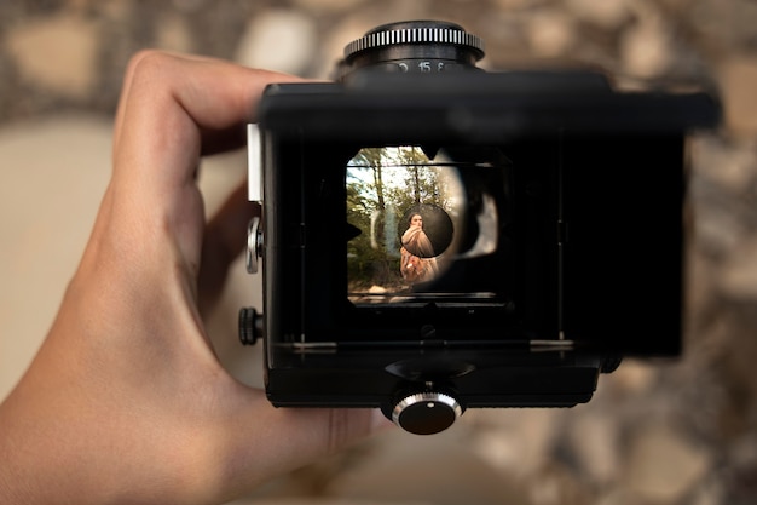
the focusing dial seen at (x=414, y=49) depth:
31.1 centimeters
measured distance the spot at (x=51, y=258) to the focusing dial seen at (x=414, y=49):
20.2 centimeters
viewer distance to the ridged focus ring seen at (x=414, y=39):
31.1 centimeters
